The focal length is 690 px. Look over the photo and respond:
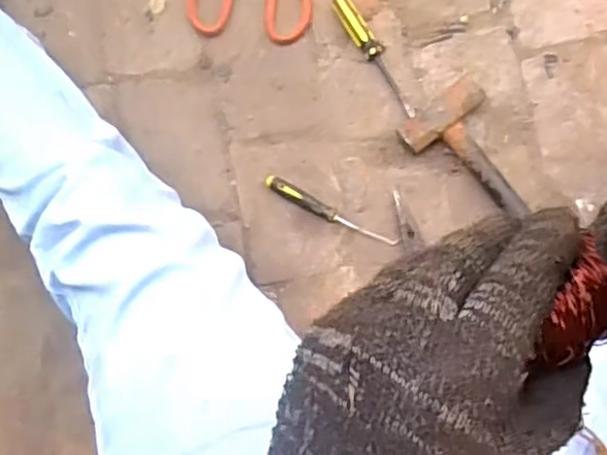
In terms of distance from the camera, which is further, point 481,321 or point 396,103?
point 396,103

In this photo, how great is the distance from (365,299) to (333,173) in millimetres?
568

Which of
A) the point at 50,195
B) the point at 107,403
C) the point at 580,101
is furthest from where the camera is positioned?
the point at 580,101

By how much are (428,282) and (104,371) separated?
0.34 metres

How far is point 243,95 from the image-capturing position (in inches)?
32.47

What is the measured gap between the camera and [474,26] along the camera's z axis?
0.82 meters

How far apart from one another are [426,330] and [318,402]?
0.04 m

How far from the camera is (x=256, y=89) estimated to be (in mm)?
825

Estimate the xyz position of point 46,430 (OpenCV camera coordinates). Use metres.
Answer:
(-0.285, 0.228, 0.778)

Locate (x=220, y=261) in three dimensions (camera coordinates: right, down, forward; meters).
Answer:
(-0.064, 0.027, 0.546)

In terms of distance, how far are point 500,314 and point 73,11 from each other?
30.26 inches

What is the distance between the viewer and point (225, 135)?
81.2cm

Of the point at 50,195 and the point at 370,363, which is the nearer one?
the point at 370,363

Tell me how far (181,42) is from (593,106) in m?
0.49

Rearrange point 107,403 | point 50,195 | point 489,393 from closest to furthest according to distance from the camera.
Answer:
point 489,393 < point 107,403 < point 50,195

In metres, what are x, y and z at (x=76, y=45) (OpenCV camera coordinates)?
(-0.262, -0.210, 0.841)

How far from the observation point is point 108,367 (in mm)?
499

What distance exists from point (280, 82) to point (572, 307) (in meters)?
0.63

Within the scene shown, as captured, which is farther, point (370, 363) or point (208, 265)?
point (208, 265)

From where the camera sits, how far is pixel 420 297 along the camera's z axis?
222 mm

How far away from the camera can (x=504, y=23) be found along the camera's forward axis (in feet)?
2.67

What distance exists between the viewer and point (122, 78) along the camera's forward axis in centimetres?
83.7

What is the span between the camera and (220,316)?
0.50 meters
